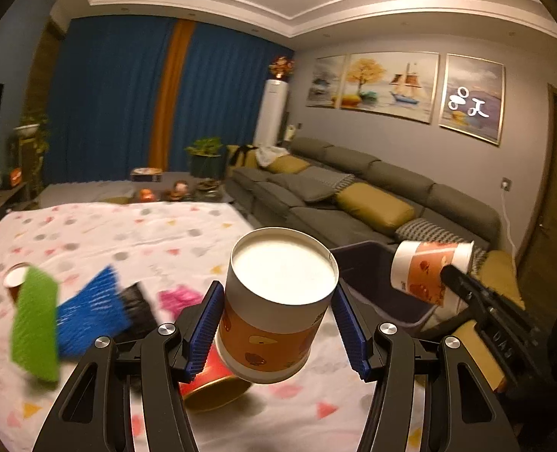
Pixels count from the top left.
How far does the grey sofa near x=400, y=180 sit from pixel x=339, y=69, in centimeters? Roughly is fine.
172 cm
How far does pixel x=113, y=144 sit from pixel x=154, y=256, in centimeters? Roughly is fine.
292 cm
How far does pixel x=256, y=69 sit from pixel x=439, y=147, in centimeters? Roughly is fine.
273 cm
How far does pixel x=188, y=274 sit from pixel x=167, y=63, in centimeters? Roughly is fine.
317 cm
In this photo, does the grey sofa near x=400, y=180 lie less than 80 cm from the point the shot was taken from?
no
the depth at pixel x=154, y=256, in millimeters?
380 mm
